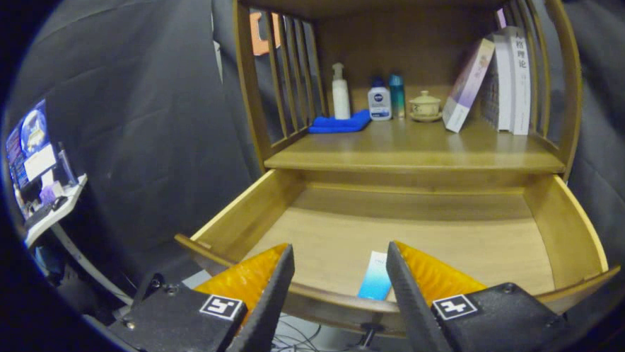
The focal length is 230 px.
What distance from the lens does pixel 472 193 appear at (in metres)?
0.368

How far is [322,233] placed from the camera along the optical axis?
38.5cm

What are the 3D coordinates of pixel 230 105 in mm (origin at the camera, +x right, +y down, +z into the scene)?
(-473, -435, 1169)

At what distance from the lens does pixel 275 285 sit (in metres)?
0.101

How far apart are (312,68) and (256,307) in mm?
670

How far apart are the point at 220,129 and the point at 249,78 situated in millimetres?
891

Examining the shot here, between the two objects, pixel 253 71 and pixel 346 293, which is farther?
pixel 253 71

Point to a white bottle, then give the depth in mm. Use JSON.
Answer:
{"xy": [380, 100], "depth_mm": 555}

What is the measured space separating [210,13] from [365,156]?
1.366m

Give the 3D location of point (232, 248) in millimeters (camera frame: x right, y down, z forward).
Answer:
(-129, 131, 327)

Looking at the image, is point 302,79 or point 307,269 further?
point 302,79

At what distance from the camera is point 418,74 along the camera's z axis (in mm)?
506

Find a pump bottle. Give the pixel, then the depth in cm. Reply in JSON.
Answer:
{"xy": [339, 93], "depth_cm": 58.9}

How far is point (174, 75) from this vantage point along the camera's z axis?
2.895 feet

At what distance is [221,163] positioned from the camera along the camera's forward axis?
119.6 centimetres

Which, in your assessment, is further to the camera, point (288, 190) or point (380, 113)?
point (380, 113)

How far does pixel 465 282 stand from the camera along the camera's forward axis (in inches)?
3.14

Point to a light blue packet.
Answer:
(374, 276)

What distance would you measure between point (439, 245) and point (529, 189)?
0.227 meters

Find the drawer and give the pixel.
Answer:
[563, 230]

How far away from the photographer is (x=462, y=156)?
11.58 inches

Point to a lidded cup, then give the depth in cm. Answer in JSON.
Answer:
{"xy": [426, 106], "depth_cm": 47.2}

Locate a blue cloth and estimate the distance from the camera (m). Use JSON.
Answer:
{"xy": [339, 124], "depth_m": 0.541}
